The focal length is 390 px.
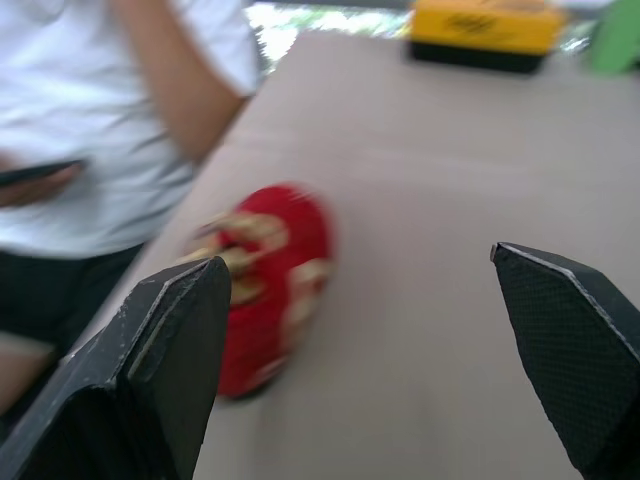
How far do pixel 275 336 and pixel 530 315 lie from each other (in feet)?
0.38

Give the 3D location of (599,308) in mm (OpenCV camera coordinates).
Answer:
(44, 12, 64)

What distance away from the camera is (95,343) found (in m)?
0.06

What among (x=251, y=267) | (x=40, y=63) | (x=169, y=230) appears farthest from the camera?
(x=40, y=63)

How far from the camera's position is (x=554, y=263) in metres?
0.08

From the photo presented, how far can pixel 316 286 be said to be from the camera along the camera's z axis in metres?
0.20

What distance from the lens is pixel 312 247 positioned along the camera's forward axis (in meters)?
0.21

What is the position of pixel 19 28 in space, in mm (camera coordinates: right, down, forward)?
(-338, -227, 440)

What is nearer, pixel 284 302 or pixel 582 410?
pixel 582 410

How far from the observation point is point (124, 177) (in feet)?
1.59

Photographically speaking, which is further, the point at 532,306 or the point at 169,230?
the point at 169,230

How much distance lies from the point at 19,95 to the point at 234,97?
0.25 m

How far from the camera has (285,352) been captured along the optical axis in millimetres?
180

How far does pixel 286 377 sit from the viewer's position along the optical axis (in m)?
0.19

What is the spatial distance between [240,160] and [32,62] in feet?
1.07

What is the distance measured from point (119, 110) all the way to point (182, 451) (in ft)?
1.66

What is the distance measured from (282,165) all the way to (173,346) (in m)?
0.27

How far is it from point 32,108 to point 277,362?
48.8 centimetres

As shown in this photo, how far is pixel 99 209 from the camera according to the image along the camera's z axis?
0.48 meters

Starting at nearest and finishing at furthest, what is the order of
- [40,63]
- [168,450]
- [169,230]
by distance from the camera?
[168,450], [169,230], [40,63]

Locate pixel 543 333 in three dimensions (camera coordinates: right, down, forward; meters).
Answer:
(0.044, 0.020, 0.080)

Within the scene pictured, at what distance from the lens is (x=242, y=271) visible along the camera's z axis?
0.593 feet

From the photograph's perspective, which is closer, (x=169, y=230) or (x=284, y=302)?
(x=284, y=302)
